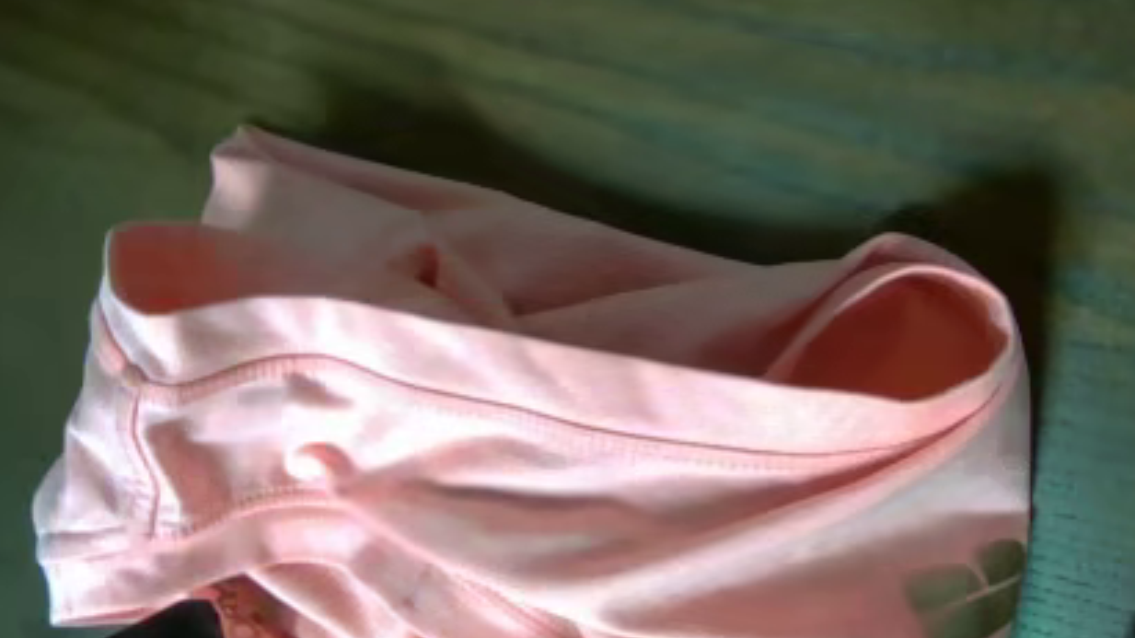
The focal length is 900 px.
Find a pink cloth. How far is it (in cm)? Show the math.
Location: (578, 481)
Edges: (67, 447), (1016, 602)
Apparent span = sqrt((1016 - 67)**2 + (602 - 447)**2) = 962 px
Physical span ~ 22.0 cm
Depth = focal length * physical span / apparent span = 900 * 22.0 / 962 = 20.6 cm
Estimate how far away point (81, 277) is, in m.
0.31
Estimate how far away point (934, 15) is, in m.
0.19
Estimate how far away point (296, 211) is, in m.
0.24
